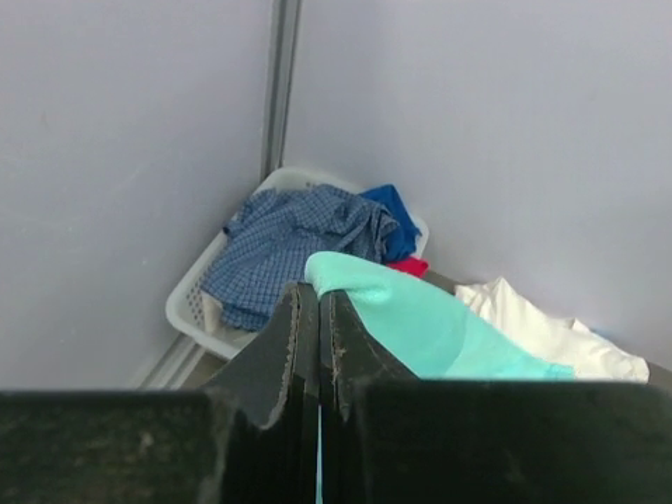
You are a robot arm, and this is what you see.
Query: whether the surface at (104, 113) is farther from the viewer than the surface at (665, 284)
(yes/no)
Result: no
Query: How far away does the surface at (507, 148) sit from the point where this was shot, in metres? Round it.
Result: 0.72
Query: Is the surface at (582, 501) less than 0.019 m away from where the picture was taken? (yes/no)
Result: no
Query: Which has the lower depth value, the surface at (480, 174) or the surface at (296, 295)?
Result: surface at (296, 295)
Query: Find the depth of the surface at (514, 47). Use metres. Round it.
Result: 0.62
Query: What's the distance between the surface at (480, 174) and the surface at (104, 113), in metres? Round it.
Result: 0.49
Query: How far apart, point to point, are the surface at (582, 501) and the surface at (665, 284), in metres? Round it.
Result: 0.85
